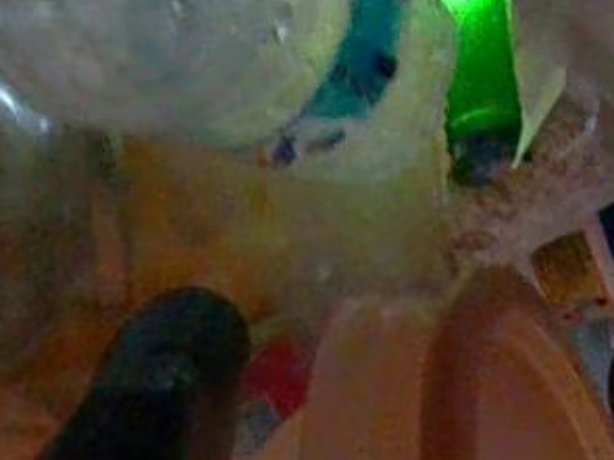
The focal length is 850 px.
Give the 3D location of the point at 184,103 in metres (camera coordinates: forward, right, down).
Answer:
(0.142, -0.020, -0.021)

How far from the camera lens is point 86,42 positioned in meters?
0.127

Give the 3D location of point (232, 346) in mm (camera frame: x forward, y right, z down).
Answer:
(98, -9, 14)

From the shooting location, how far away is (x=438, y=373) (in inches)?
4.20

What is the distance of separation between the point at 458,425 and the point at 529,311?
0.137ft

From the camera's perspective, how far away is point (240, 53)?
5.53 inches

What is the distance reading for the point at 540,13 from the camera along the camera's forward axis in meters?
0.228

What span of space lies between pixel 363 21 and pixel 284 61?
21mm

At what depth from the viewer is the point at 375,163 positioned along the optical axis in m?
0.187

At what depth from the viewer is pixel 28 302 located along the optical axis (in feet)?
0.706

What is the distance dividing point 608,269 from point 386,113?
0.821 feet

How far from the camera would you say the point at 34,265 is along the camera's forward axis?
0.214m

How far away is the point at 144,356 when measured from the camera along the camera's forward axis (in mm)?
85

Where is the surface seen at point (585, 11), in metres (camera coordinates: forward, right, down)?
(0.230, 0.077, -0.060)

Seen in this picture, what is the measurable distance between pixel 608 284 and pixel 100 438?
0.359 m

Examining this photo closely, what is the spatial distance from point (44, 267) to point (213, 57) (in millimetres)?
99

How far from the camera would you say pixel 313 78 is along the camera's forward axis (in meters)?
0.154
